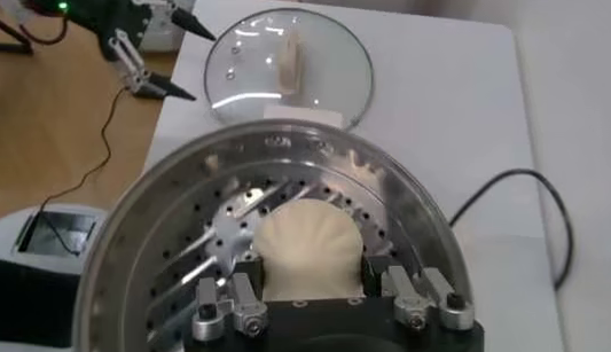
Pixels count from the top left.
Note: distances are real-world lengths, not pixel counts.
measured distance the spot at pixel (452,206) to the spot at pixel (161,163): 39.6 centimeters.
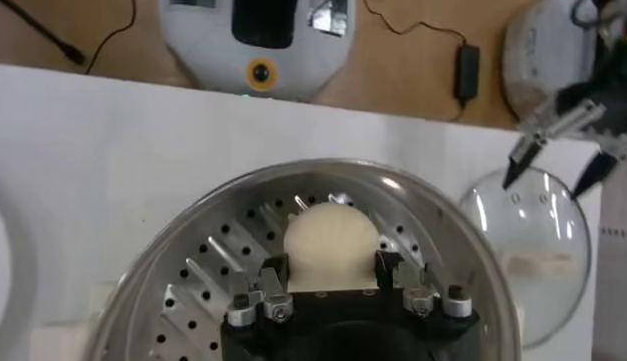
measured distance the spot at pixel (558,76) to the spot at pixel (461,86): 36.7 centimeters.
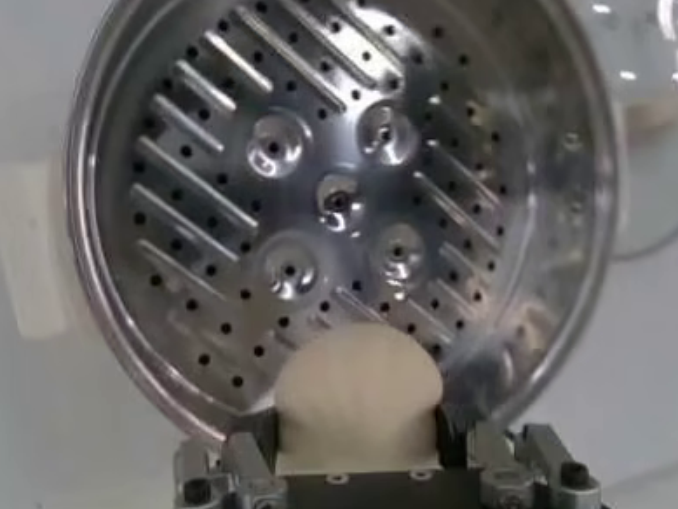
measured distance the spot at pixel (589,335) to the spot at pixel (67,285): 51.8 centimeters.
